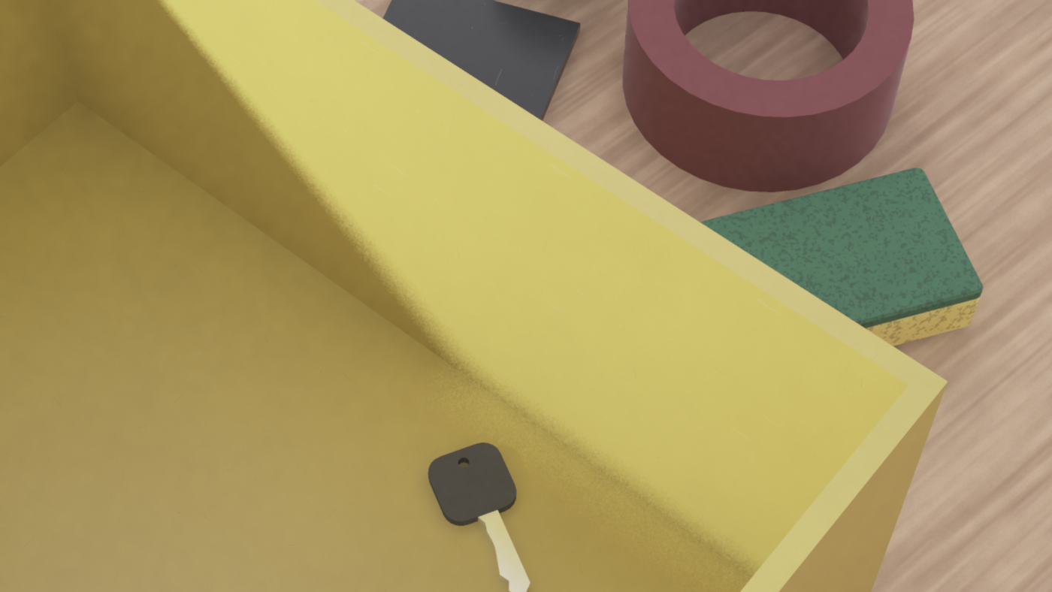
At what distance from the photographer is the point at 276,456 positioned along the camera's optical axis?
72.4 centimetres

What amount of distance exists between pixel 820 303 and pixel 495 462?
191mm

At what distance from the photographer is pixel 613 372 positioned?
2.168ft

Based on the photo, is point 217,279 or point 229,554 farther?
point 217,279

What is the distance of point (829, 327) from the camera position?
55.8 cm

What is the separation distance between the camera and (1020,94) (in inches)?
32.31

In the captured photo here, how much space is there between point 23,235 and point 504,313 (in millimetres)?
209

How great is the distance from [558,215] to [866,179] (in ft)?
0.639

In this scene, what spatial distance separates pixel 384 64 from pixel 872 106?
232 mm

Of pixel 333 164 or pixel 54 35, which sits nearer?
pixel 333 164

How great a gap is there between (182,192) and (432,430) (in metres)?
0.146

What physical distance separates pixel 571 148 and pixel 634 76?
207 mm

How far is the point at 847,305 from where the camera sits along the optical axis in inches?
28.86

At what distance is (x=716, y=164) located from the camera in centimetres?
78.5

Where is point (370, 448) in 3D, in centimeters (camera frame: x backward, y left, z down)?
(-72.6, 5.6, 5.5)

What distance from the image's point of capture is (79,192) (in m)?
0.786

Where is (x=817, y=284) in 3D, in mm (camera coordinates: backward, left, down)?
(-738, -107, -4)

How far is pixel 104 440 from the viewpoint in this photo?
727mm

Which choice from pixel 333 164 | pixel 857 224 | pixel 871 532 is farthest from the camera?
pixel 857 224

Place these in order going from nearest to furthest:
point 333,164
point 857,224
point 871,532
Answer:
point 871,532, point 333,164, point 857,224

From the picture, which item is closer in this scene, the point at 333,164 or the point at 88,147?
the point at 333,164

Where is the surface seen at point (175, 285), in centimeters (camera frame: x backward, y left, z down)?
(-76.3, 13.3, -0.4)

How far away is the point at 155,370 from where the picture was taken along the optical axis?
2.437 feet
